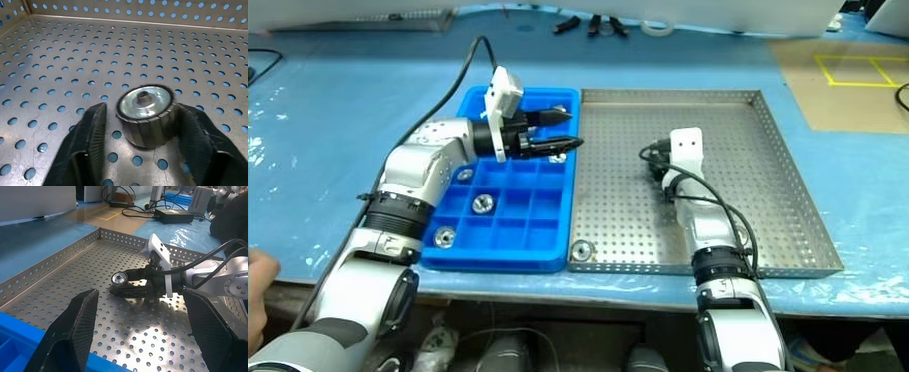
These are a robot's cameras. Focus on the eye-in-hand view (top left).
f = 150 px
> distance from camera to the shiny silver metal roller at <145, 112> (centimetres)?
Roughly 8 cm.
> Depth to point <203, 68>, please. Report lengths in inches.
It's about 6 in away.
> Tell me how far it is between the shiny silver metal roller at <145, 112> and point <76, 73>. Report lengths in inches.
Around 3 in.
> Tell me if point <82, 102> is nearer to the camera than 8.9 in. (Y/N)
Y
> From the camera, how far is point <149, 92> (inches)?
4 in, roughly.
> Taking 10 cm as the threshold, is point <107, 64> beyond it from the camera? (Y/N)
Y
